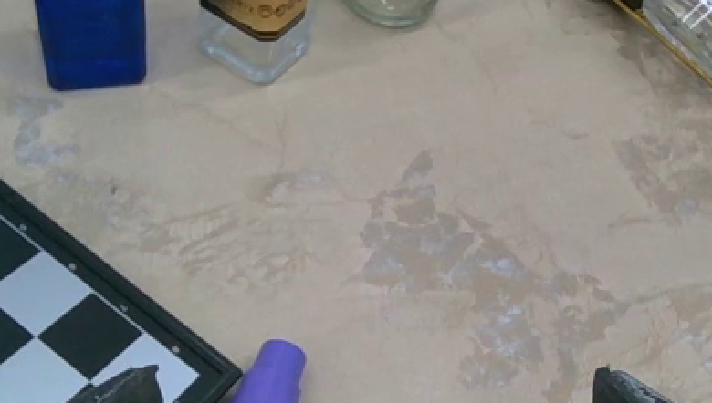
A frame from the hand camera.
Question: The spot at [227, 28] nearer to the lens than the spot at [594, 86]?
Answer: Yes

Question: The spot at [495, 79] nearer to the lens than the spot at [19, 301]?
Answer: No

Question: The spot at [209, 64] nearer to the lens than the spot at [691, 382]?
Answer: No

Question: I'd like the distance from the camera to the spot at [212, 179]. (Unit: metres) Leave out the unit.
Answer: 0.487

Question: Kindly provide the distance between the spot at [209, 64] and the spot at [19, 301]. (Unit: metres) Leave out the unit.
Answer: 0.218

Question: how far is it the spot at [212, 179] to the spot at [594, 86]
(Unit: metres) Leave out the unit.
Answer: 0.310

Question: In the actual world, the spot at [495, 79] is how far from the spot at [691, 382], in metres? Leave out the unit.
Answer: 0.262

